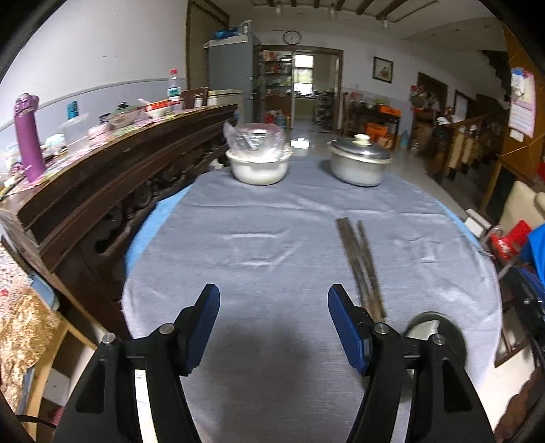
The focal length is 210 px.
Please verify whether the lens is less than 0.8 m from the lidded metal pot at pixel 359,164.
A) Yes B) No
A)
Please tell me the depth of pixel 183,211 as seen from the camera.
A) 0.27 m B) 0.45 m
B)
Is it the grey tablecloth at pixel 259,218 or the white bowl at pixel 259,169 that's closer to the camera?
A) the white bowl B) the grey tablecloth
B)
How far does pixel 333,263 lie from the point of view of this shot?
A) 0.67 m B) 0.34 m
B)
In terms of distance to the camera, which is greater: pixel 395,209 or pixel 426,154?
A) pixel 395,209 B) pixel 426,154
B)
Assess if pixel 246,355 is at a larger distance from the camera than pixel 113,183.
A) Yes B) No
B)
